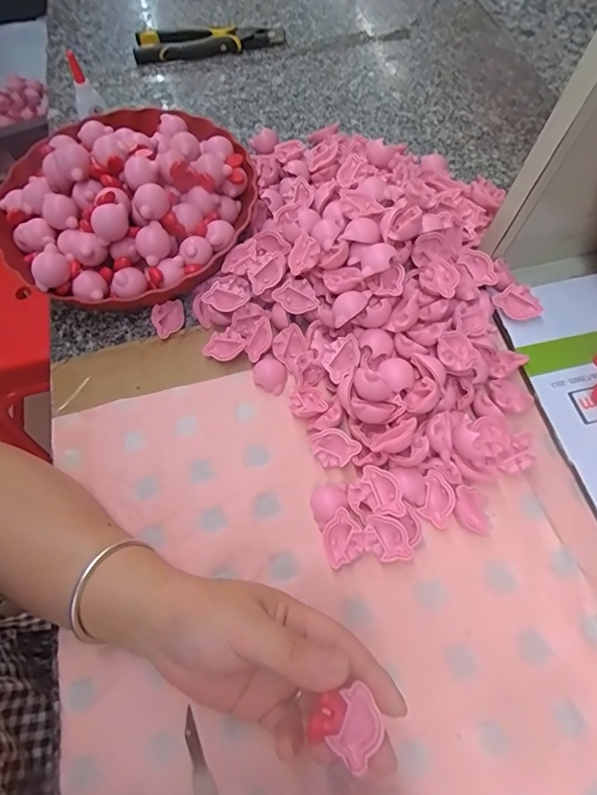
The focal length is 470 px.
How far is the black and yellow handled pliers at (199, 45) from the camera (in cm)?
62.3
